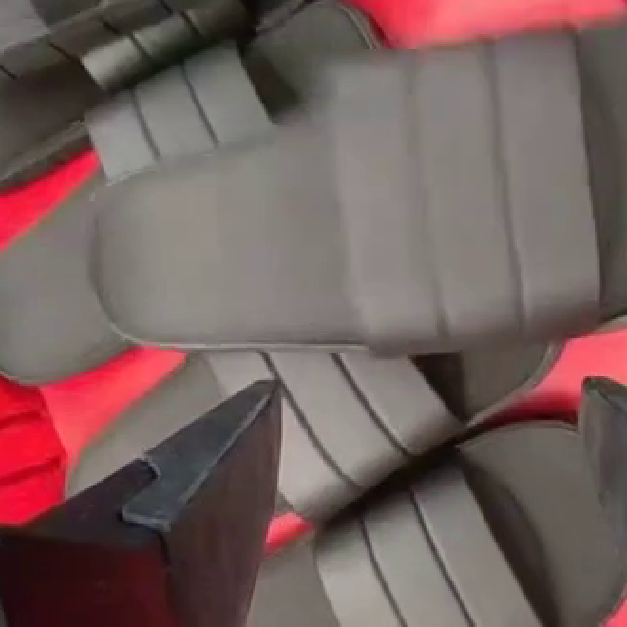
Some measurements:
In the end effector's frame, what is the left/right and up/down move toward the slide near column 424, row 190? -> 0.5 cm to the right, 2.1 cm up.
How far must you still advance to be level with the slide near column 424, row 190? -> 8.6 cm.
